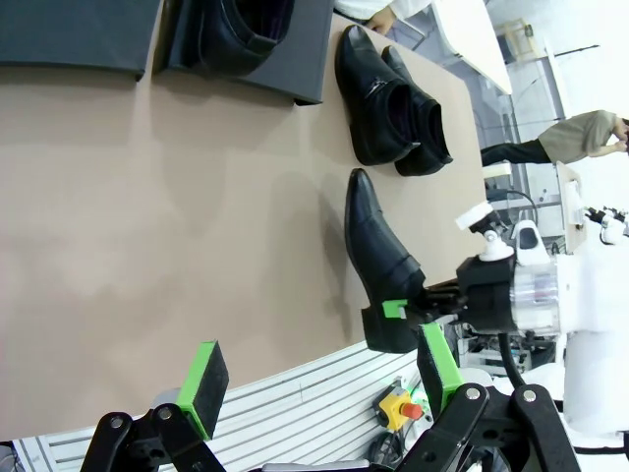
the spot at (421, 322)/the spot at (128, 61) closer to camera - The spot at (128, 61)
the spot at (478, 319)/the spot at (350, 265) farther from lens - The spot at (350, 265)
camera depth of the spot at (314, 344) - 0.510 m
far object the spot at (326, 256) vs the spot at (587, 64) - The spot at (587, 64)
